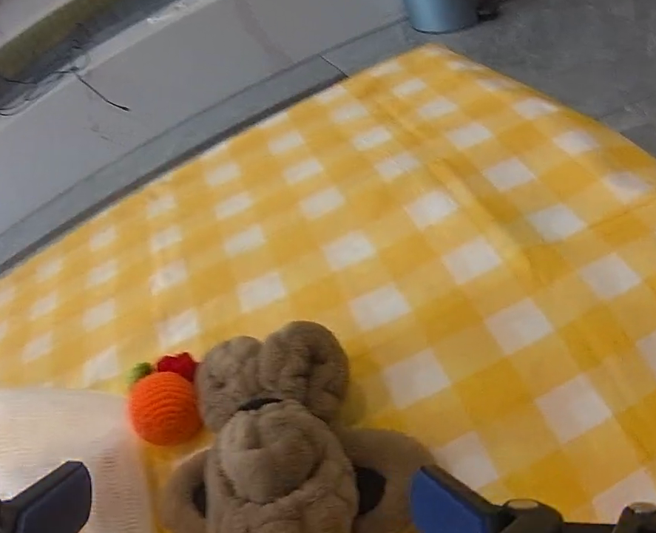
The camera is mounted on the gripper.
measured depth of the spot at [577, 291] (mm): 266
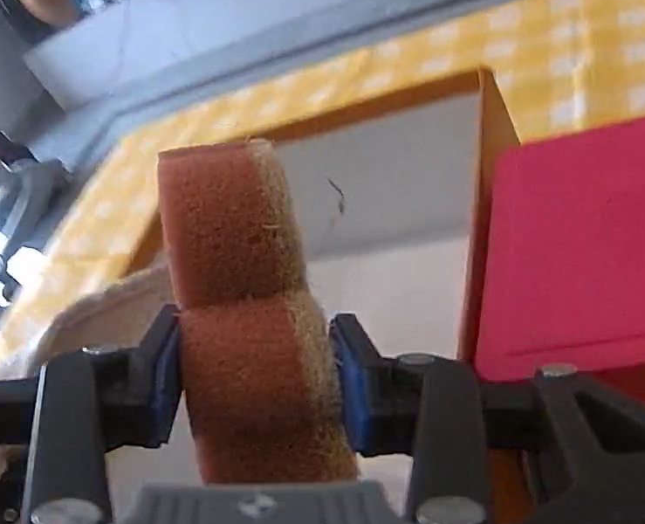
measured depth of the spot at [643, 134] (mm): 232
